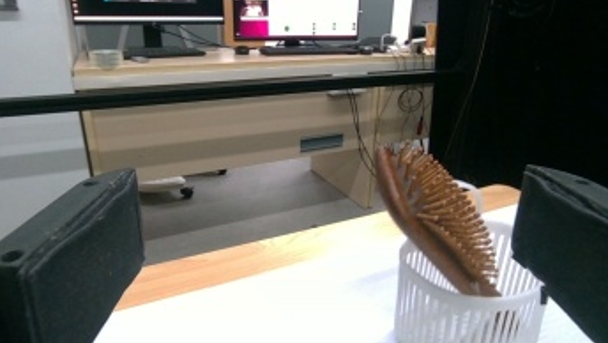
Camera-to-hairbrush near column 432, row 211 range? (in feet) 0.8 feet from the camera.
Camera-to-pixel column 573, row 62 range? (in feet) 4.3 feet from the camera.
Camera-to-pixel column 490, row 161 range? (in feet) 5.2 feet from the camera.
